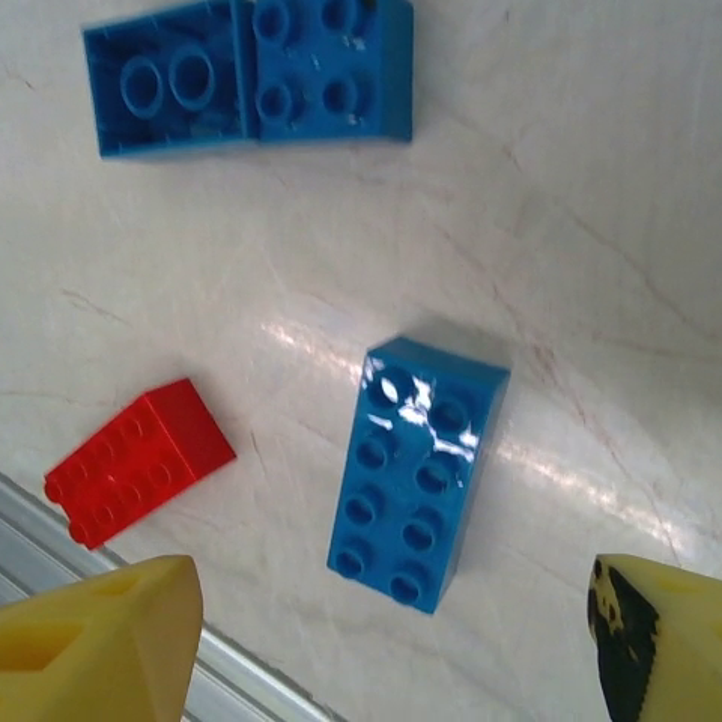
Name the horizontal side of the red lego located at 161,444, as seen in the picture, where the gripper is.
(A) left
(B) right
=> B
If the robot picked up the red lego located at 161,444, which way would it have to carry it in the image to reach the blue square brick located at 172,71, down or up?
(A) down
(B) up
=> B
In this photo, is the blue square brick located at 172,71 on the right or the left side of the gripper?
(A) right
(B) left
=> B
